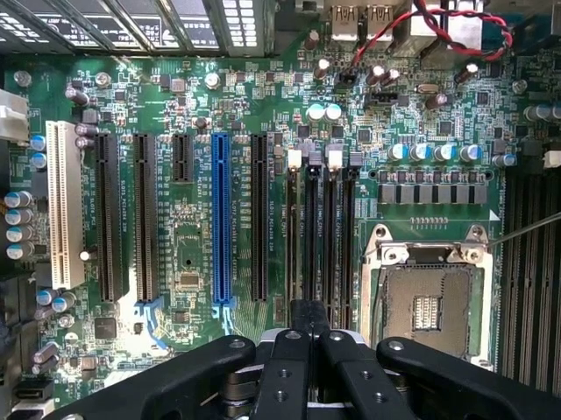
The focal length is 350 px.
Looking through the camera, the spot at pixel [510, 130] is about 196 millimetres away.
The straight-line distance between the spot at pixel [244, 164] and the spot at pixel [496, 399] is 151 millimetres.
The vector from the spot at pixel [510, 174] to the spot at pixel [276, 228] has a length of 137 millimetres.
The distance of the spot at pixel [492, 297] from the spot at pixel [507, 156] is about 83 millimetres.
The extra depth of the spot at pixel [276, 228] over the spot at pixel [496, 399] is 118 millimetres.
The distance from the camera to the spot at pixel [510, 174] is 195 millimetres.
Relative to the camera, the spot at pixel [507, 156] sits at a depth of 190 millimetres.
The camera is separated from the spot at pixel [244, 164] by 192 millimetres.
